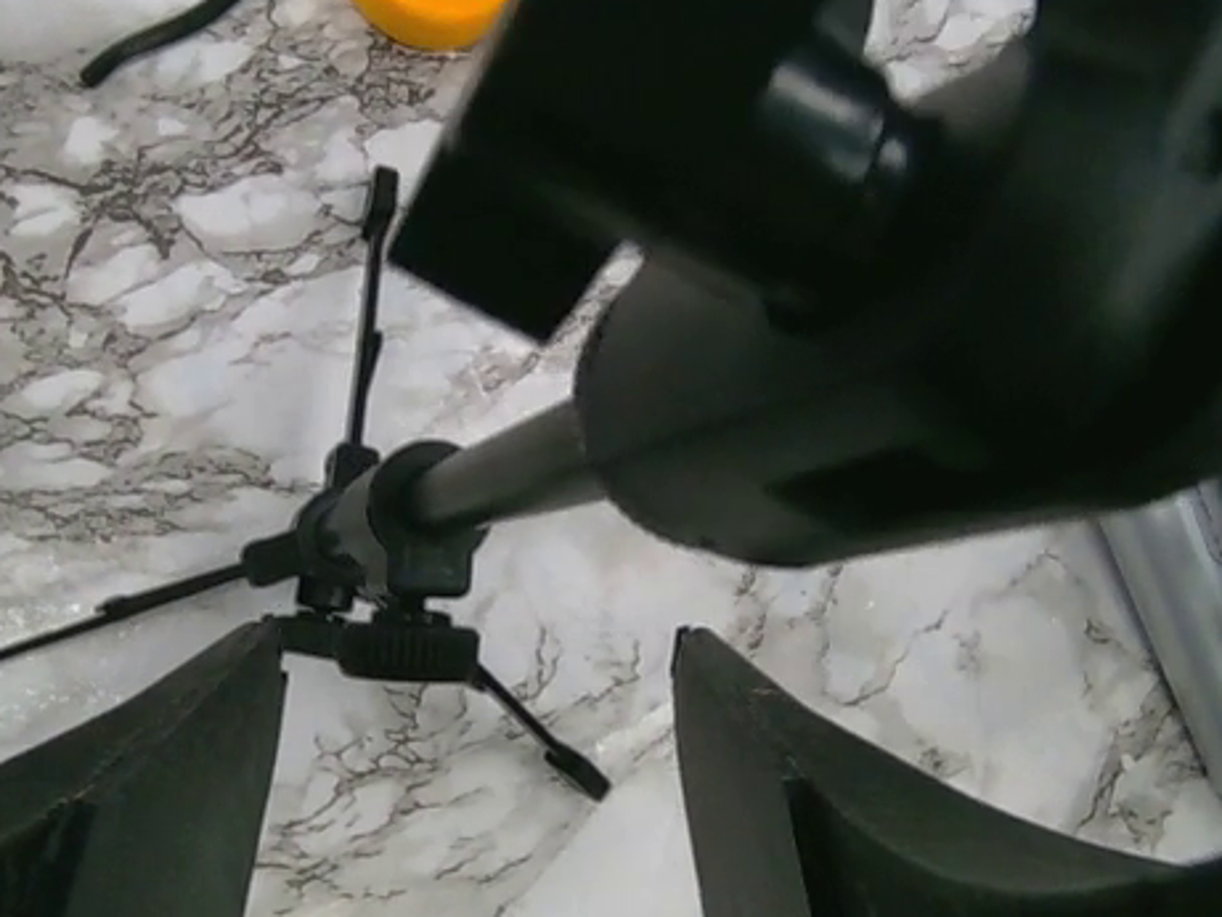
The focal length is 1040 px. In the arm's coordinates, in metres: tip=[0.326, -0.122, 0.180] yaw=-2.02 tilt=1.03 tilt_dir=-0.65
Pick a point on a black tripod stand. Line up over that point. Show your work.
Black tripod stand: at (412, 642)
Where the gripper would land: (464, 655)
Gap right in the image ≈ -0.008 m
Gap up in the image ≈ 0.002 m
Image right, in the arm's axes = (cos(yaw), sin(yaw)) = (cos(-2.02), sin(-2.02)) = (-0.434, -0.901)
Image up, in the arm's axes = (-sin(yaw), cos(yaw)) = (0.901, -0.434)
Move = gap right × image right + gap up × image up = -0.008 × (-0.434, -0.901) + 0.002 × (0.901, -0.434) = (0.005, 0.006) m
Goal = tip + move = (0.326, -0.122) + (0.005, 0.006) = (0.331, -0.116) m
Distance to move = √(0.005² + 0.006²) = 0.008 m
Lined up before the move (within 0.02 m)? 0.008 < 0.02, so yes
